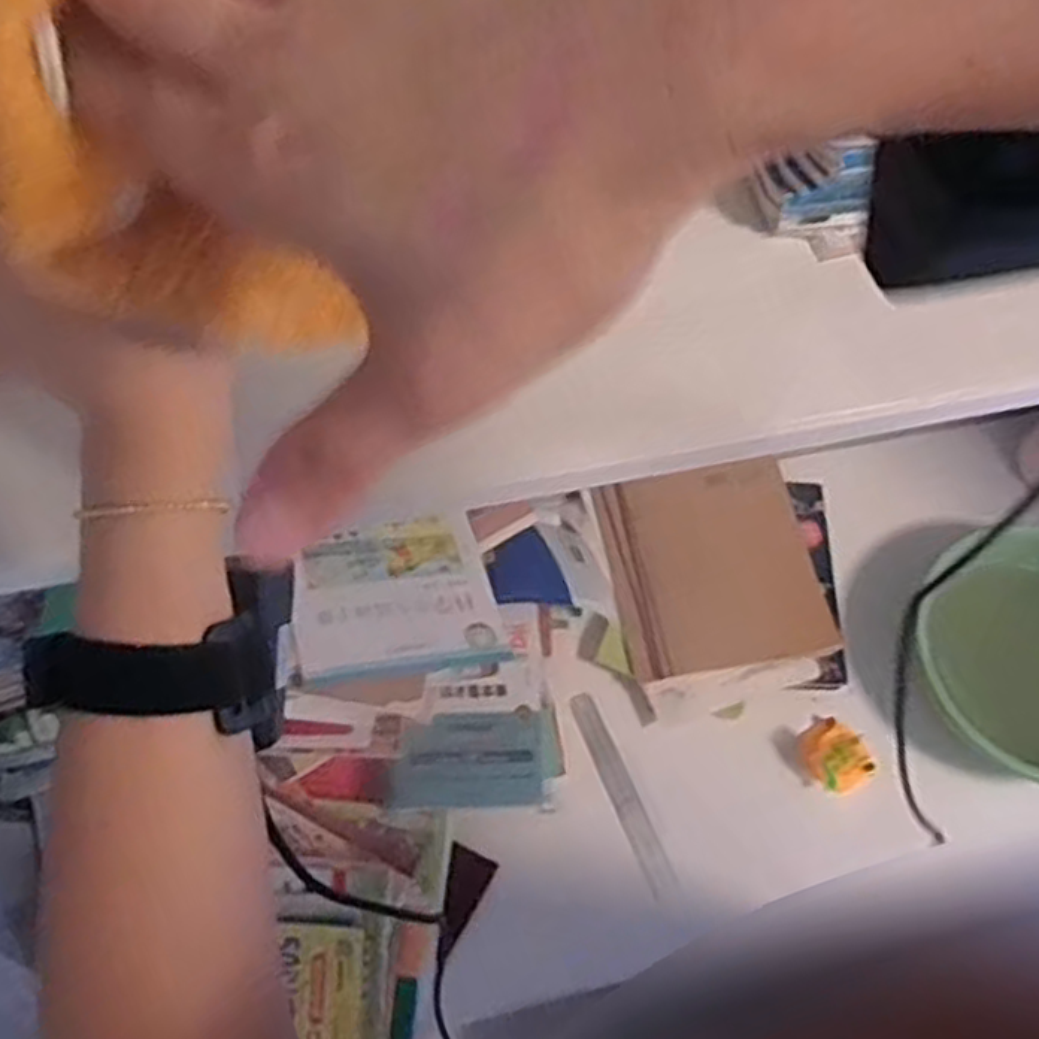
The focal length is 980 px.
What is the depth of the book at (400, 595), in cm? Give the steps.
Endpoints: (292, 612), (490, 584)
Physical span ≈ 17.6 cm
Span in the image = sqrt((490 - 292)^2 + (612 - 584)^2) = 200 px
Distance from the camera = focal length * physical span / span in the image = 980 * 17.6 / 200 = 86.2 cm
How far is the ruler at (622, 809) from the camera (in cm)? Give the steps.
Endpoints: (578, 694), (671, 900)
Physical span ≈ 23.8 cm
Span in the image = sqrt((671 - 578)^2 + (900 - 694)^2) = 226 px
Distance from the camera = focal length * physical span / span in the image = 980 * 23.8 / 226 = 103.2 cm
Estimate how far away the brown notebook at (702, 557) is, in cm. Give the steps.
Endpoints: (612, 584), (820, 541)
Physical span ≈ 23.6 cm
Span in the image = sqrt((820 - 612)^2 + (584 - 541)^2) = 212 px
Distance from the camera = focal length * physical span / span in the image = 980 * 23.6 / 212 = 109.1 cm
